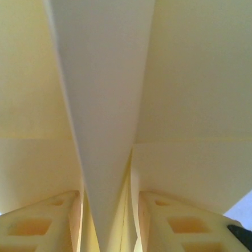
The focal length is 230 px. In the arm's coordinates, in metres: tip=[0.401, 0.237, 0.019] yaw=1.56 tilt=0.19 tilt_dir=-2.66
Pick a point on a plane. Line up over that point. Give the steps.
Plane: pixel (108, 92)
Going straight down, the gripper lands at: (110, 200)
Offset right in the picture ≈ -0.001 m
Offset up in the picture ≈ 0.045 m
Picture right, in the arm's axes = (cos(yaw), sin(yaw)) = (cos(1.56), sin(1.56)) = (0.011, 1.000)
Picture up, in the arm's axes = (-sin(yaw), cos(yaw)) = (-1.000, 0.011)
Move = offset right × picture right + offset up × picture up = -0.001 × (0.011, 1.000) + 0.045 × (-1.000, 0.011) = (-0.045, -0.001) m
Target = tip + move = (0.401, 0.237) + (-0.045, -0.001) = (0.356, 0.236) m
Distance to move = √((-0.045)² + (-0.001)²) = 0.045 m
Lined up to begin with (within 0.02 m)? 0.045 ≥ 0.02, so no
